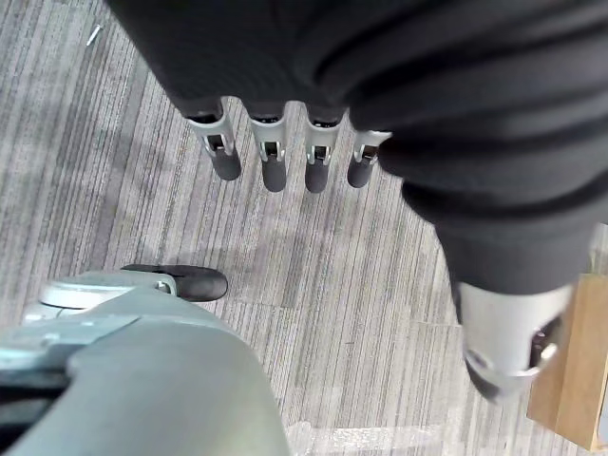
The depth of pixel (281, 303) exceeds that of pixel (499, 261) by 22.6 inches.
The range from the camera to pixel (386, 146) is 3.2 inches.
Measured from the camera, pixel (269, 255) is 25.0 inches away.
